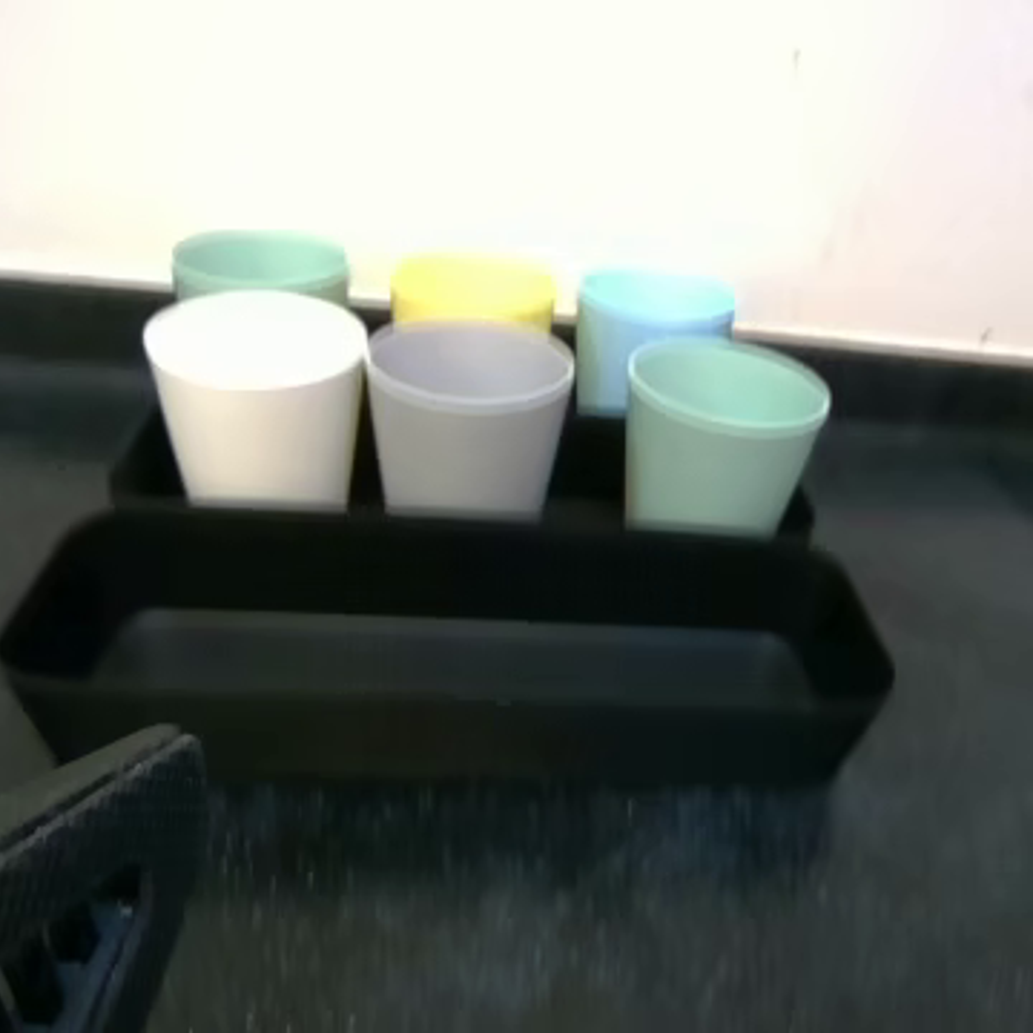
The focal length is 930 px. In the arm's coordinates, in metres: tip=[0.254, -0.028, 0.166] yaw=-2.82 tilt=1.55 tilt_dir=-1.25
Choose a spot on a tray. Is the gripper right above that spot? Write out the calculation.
Tray: at (454, 741)
Where the gripper would land: below the image
Error right in the image ≈ -0.037 m
Error up in the image ≈ 0.136 m
Image right, in the arm's axes = (cos(yaw), sin(yaw)) = (cos(-2.82), sin(-2.82)) = (-0.949, -0.316)
Image up, in the arm's axes = (-sin(yaw), cos(yaw)) = (0.316, -0.949)
Move = error right * image right + error up * image up = -0.037 * (-0.949, -0.316) + 0.136 * (0.316, -0.949) = (0.078, -0.117) m
Goal = tip + move = (0.254, -0.028) + (0.078, -0.117) = (0.332, -0.145) m
Length of the move = sqrt(0.078^2 + (-0.117)^2) = 0.141 m
Lined up (within 0.02 m)? 0.141 >= 0.02, so no
